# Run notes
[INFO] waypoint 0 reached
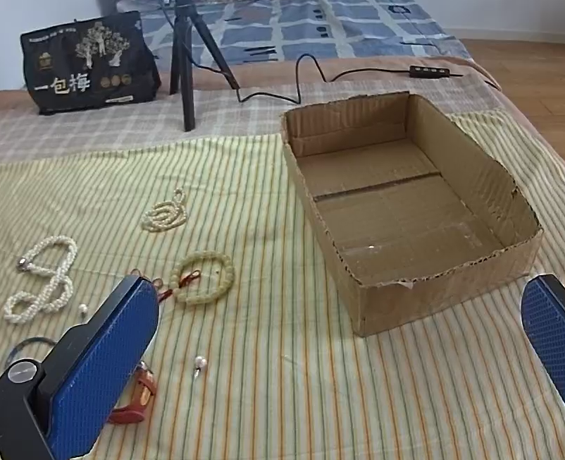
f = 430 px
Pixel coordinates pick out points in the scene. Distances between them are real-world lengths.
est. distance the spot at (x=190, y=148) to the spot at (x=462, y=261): 352 millimetres
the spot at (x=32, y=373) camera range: 72 millimetres
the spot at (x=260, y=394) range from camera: 297 millimetres
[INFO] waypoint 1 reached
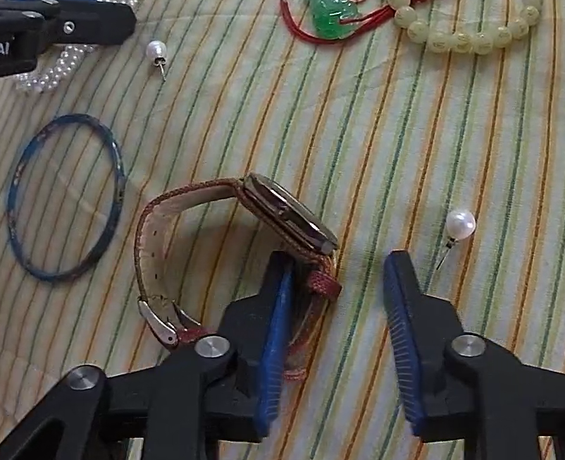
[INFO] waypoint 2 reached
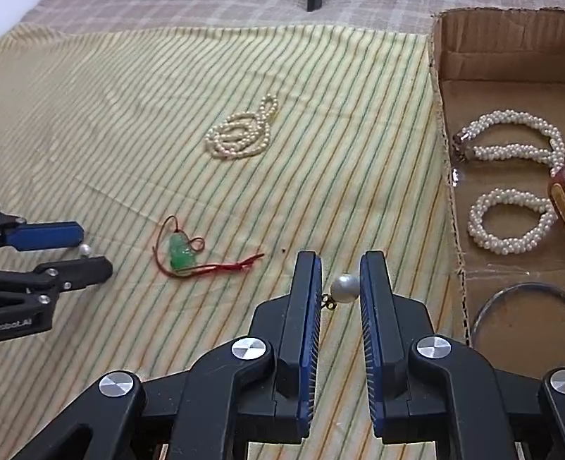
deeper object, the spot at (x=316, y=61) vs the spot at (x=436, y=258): the spot at (x=316, y=61)
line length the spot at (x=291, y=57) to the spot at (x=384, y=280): 293 millimetres
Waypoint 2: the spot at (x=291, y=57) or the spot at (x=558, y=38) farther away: the spot at (x=291, y=57)
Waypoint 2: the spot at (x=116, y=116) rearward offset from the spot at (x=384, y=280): 249 millimetres
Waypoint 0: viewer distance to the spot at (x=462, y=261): 354 millimetres
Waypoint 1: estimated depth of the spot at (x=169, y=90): 154 millimetres
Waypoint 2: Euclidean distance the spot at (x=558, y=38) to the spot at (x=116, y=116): 368 millimetres
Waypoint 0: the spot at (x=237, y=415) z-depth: 286 millimetres
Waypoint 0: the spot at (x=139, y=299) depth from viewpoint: 104 millimetres
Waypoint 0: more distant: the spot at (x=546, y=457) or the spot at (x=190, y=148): the spot at (x=190, y=148)
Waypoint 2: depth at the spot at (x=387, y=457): 185 millimetres
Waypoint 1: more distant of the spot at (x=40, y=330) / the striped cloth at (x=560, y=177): the spot at (x=40, y=330)
